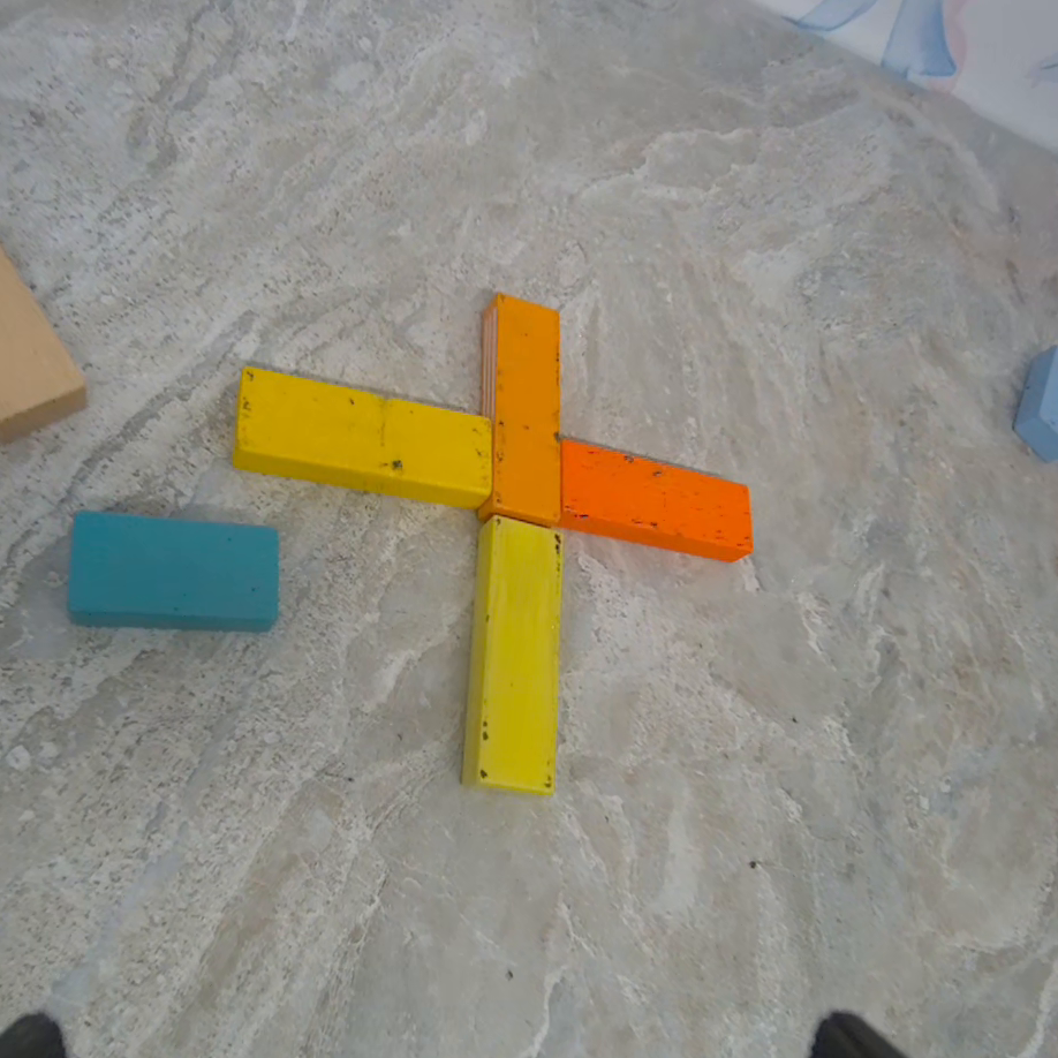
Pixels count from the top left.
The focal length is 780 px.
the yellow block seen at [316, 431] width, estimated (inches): 1.2
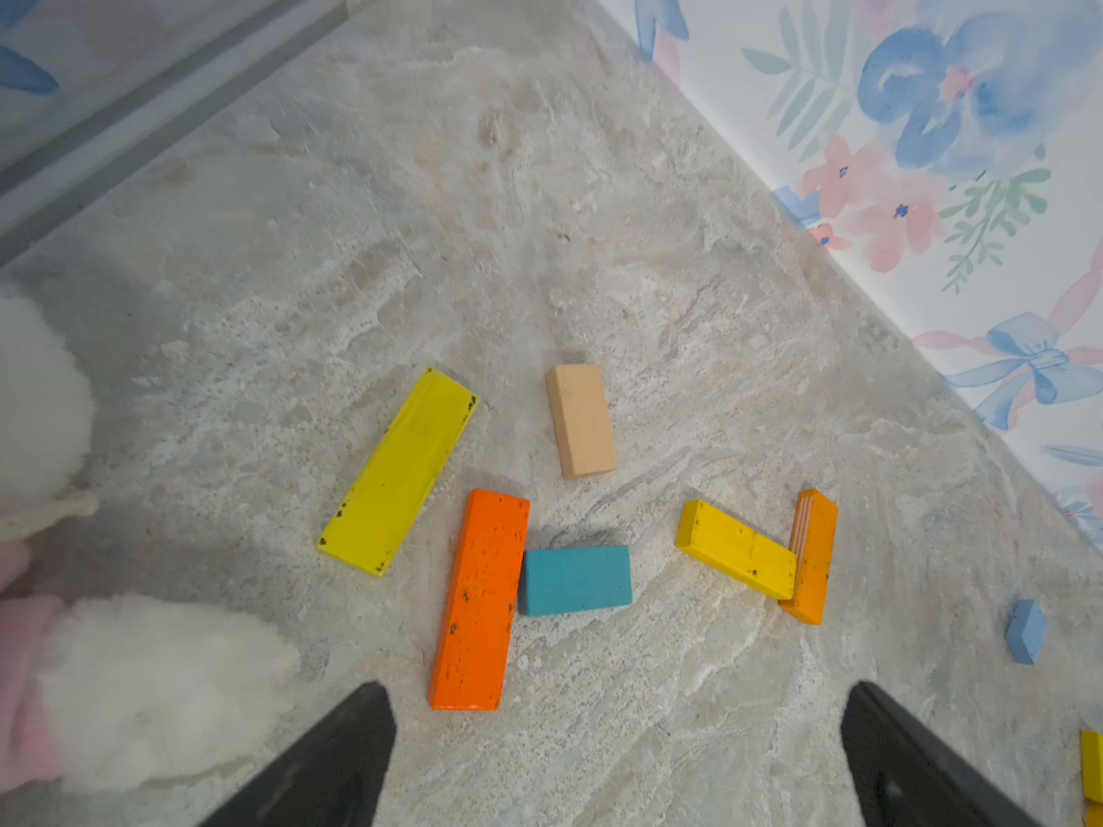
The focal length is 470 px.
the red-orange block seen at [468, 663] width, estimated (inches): 1.2
